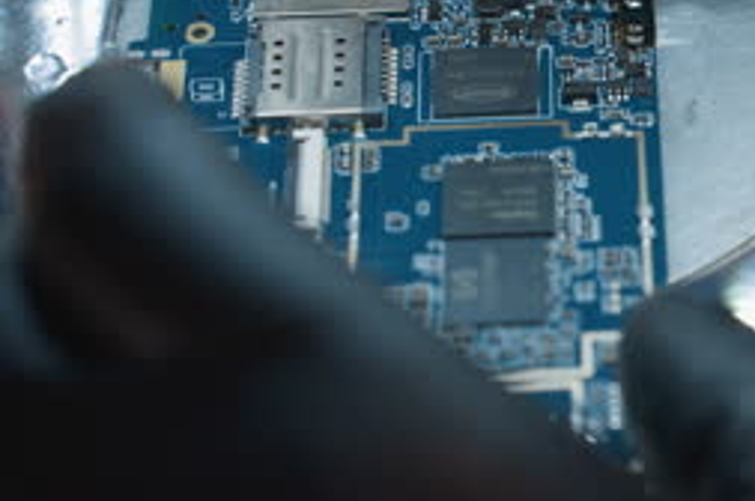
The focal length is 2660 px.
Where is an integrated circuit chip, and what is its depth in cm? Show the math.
Position in the image: (499, 198)
Edge pixels: (443, 204), (556, 195)
Size in pixels = √((556 - 443)² + (204 - 195)²) = 113 px
Physical size ≈ 1.2 cm
Distance = focal length × physical size / size in pixels = 2660 × 1.2 / 113 = 28.2 cm
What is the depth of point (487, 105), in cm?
29.0
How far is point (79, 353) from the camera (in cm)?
23.6
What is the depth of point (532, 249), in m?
0.28
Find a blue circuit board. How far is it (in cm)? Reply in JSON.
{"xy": [449, 138], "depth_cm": 28.8}
